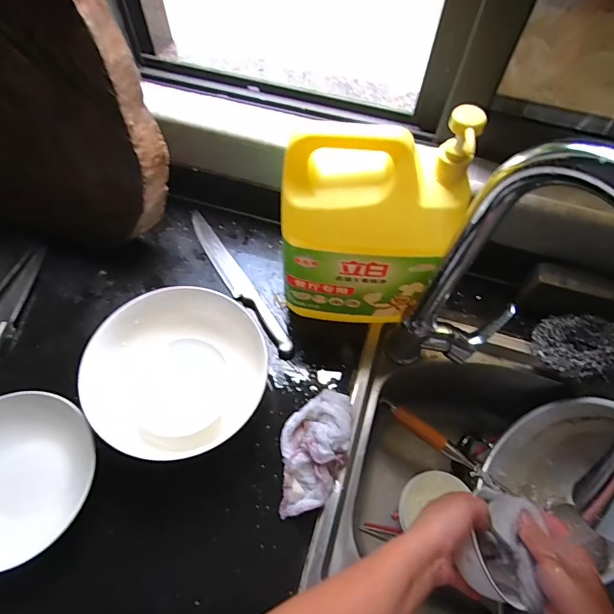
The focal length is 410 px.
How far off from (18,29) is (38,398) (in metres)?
0.38

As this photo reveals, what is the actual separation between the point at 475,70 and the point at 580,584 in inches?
20.85

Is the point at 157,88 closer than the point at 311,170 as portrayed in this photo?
No

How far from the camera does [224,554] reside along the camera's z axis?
443 mm

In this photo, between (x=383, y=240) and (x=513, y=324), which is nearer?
(x=383, y=240)

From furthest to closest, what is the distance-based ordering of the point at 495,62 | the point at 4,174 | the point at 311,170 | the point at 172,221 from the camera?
the point at 172,221 > the point at 4,174 > the point at 495,62 > the point at 311,170

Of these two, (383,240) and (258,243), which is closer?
(383,240)

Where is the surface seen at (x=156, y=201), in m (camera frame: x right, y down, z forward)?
(-0.203, -0.143, 0.565)

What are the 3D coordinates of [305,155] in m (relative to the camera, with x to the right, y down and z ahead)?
(-0.001, -0.144, 0.399)

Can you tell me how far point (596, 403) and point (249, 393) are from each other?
1.514 feet

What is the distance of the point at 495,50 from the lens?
449 millimetres

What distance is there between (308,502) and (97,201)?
457 mm

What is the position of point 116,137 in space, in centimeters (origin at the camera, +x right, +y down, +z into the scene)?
(-21.5, -19.1, 47.5)

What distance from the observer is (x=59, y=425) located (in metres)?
0.47

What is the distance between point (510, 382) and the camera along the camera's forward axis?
74.4cm

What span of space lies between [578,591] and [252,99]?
0.68 metres

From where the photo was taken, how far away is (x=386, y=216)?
16.41 inches

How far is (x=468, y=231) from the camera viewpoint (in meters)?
0.36

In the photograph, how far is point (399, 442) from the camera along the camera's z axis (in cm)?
69.3

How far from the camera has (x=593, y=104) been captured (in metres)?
0.79

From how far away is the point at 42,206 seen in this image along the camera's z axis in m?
0.57

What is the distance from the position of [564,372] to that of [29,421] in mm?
664

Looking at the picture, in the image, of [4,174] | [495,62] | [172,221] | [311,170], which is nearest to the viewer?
[311,170]
